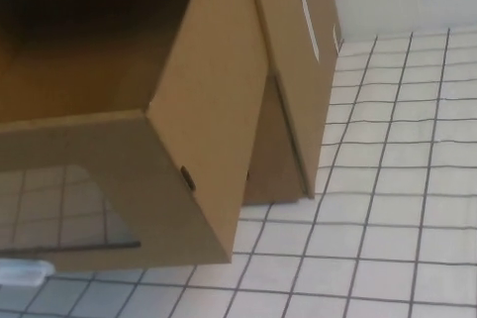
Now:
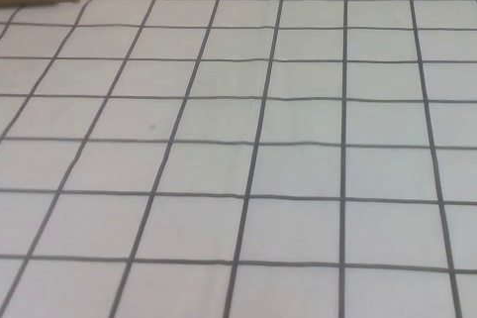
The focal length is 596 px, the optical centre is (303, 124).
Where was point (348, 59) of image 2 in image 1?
out of view
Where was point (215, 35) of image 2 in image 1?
[426, 235]
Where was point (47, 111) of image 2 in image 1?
[305, 310]
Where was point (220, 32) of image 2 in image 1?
[430, 232]
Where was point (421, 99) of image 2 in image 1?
out of view
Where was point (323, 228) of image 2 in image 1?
out of view
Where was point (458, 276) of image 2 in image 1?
out of view
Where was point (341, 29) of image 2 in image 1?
out of view
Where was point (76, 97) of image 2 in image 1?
[325, 297]
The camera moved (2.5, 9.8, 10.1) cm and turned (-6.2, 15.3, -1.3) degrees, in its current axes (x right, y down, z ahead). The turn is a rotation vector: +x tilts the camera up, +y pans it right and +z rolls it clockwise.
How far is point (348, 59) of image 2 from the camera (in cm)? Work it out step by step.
In image 1: out of view, so can't triangulate
Estimated depth ≈ 37.7 cm
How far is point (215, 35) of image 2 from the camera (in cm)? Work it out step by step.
In image 1: (426, 235)
Lens distortion: small
Without the rotation = (426, 235) rotated by (6.2, -15.3, 1.3) degrees = (263, 168)
Disparity in y = 168 − 35 = 133 px
Pixels from centre = 168 − 124 = 44 px
Depth = (focal length × move down − pixels from centre × move ahead) / disparity = (596 × 9.8 − 44 × 10.1) / 133 = (5840.8 − 444.4) / 133 = 5396.4 / 133 = 40.6 cm
